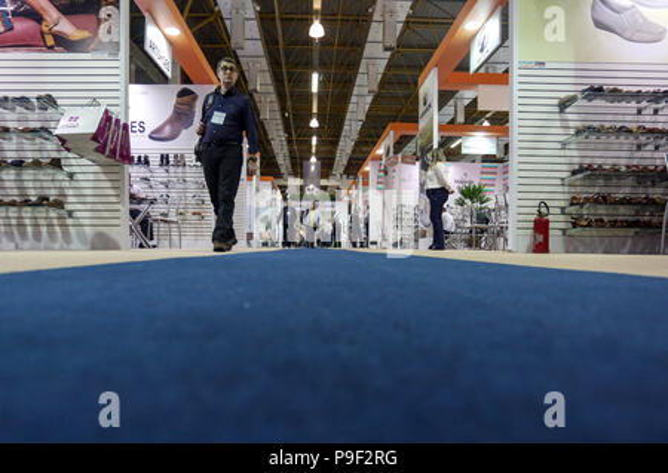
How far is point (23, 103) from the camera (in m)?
5.137
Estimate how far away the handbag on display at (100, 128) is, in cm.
464.5
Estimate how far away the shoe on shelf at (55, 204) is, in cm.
509.4
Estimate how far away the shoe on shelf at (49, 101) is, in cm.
517.2
